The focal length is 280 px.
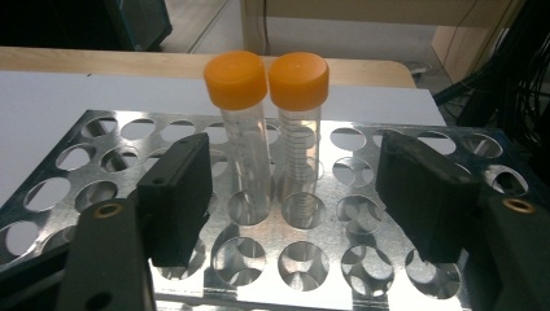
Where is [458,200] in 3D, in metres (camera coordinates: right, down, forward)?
(0.045, 0.011, 0.068)

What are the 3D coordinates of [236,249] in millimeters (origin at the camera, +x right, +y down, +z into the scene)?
(-15, 37, 109)

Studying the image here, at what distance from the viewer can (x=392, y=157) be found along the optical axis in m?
0.091

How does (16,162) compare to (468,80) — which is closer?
(16,162)

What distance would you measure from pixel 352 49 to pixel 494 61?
94.0 centimetres

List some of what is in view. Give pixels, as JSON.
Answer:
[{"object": "metal rack", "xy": [83, 161]}]

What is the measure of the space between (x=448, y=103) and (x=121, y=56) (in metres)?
1.477

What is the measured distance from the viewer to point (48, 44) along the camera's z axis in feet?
3.866

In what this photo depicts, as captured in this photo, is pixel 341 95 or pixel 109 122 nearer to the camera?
pixel 109 122

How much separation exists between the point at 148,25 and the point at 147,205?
6.096 feet

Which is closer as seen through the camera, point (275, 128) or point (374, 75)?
point (275, 128)

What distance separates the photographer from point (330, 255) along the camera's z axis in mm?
107

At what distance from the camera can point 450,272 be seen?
0.089 m

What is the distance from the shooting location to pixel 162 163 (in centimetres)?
8.1

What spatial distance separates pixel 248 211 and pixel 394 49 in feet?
6.682

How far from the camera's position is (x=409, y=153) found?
0.275 ft

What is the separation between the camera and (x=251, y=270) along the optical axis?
104 mm

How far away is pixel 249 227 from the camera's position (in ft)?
0.378
